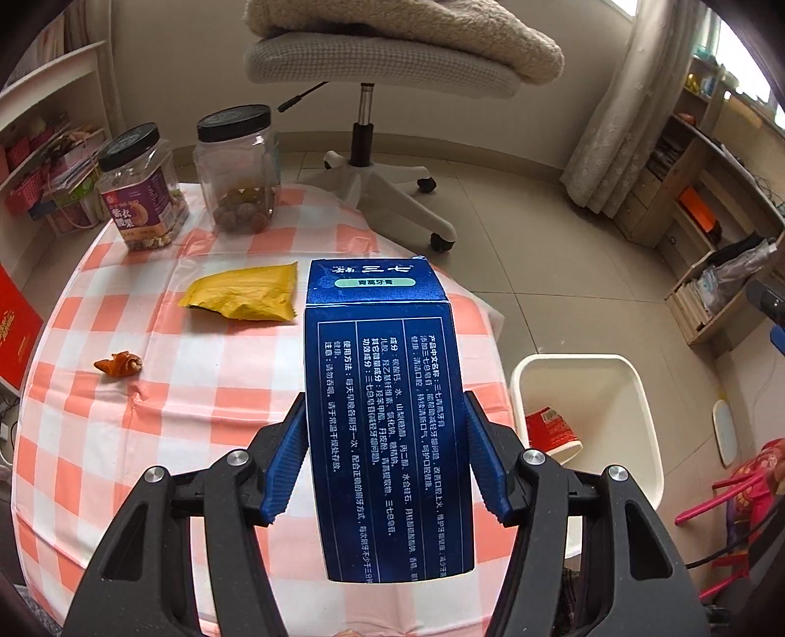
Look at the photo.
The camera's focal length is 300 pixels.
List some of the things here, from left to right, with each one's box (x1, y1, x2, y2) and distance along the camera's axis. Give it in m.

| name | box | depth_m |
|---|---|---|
| yellow snack packet | [179, 263, 297, 321] | 0.291 |
| clear jar black lid | [197, 104, 271, 143] | 0.245 |
| white trash bin | [510, 354, 664, 558] | 0.353 |
| red paper cup | [525, 407, 583, 465] | 0.395 |

